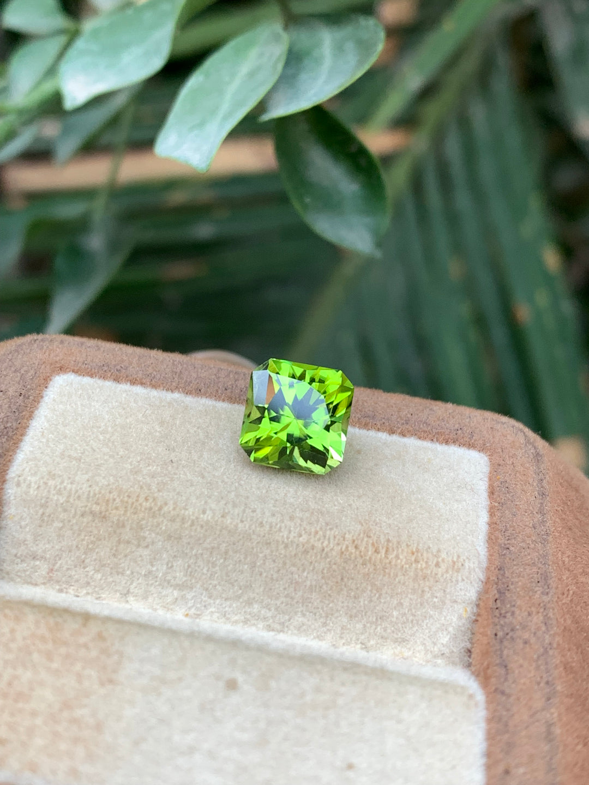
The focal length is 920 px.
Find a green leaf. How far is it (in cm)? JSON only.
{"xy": [221, 95], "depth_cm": 16.2}
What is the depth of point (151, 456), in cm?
15.7
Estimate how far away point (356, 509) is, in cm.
15.6
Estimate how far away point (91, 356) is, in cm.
16.9
